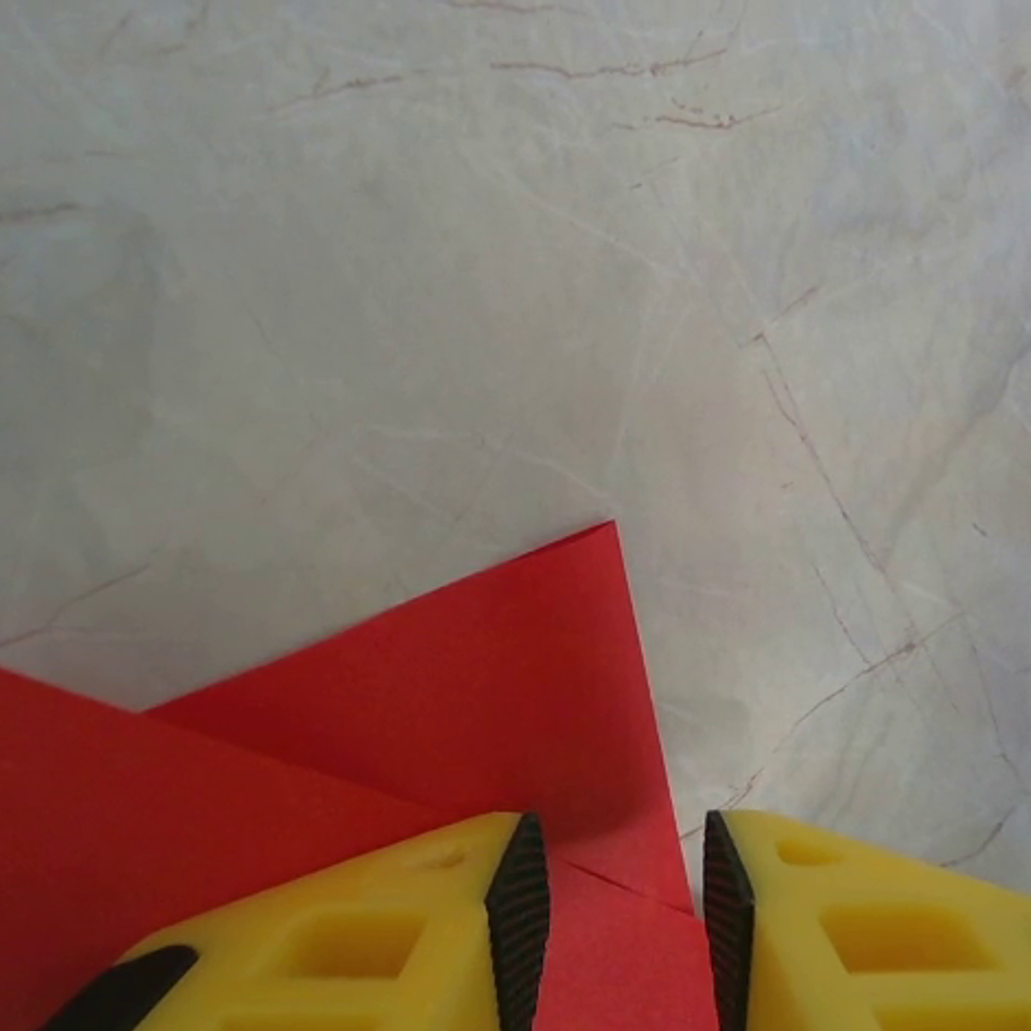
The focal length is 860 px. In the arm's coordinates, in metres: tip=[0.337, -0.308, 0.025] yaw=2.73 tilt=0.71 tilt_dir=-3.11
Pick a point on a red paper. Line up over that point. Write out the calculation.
Red paper: pixel (489, 694)
Where the gripper would land: (588, 833)
Gap right in the image ≈ -0.012 m
Gap up in the image ≈ 0.019 m
Image right, in the arm's axes = (cos(yaw), sin(yaw)) = (cos(2.73), sin(2.73)) = (-0.916, 0.400)
Image up, in the arm's axes = (-sin(yaw), cos(yaw)) = (-0.400, -0.916)
Move = gap right × image right + gap up × image up = -0.012 × (-0.916, 0.400) + 0.019 × (-0.400, -0.916) = (0.003, -0.022) m
Target = tip + move = (0.337, -0.308) + (0.003, -0.022) = (0.340, -0.330) m
Length of the move = √(0.003² + (-0.022)²) = 0.022 m
Lined up already (within 0.02 m)? 0.022 ≥ 0.02, so no
